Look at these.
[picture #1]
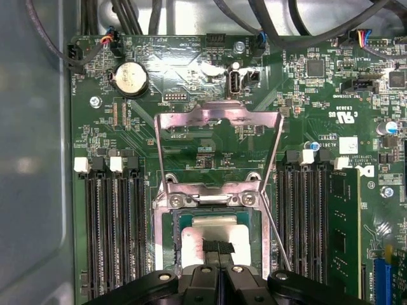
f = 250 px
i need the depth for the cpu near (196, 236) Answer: Close to 152 millimetres.
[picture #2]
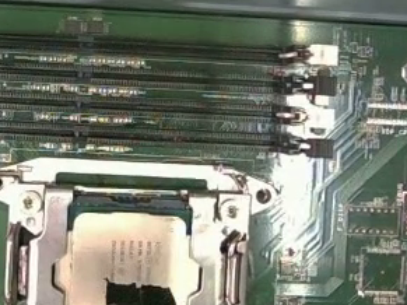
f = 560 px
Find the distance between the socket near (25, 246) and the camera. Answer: Looks like 188 millimetres.
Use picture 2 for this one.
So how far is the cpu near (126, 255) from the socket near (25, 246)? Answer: Looks like 35 millimetres.
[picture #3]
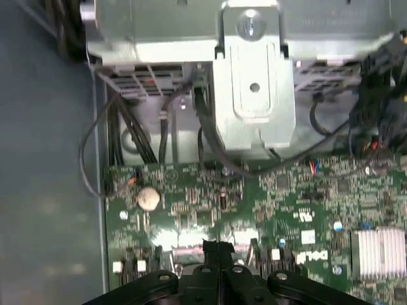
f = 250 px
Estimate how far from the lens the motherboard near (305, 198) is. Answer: Somewhere near 235 millimetres.
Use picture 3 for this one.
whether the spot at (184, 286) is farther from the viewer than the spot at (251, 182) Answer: No.
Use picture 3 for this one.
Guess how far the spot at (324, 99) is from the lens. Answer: Roughly 248 millimetres.
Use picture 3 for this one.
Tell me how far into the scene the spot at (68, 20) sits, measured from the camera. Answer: 134 millimetres or so.
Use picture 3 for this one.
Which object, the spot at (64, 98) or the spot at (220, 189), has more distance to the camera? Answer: The spot at (220, 189), it's more distant.
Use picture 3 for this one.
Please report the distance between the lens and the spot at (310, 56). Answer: Somewhere near 155 millimetres.
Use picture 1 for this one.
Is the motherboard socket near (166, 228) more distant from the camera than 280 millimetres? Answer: No.
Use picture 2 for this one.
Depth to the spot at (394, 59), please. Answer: The spot at (394, 59) sits about 213 millimetres away.
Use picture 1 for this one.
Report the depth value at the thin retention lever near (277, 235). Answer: Estimated at 165 millimetres.
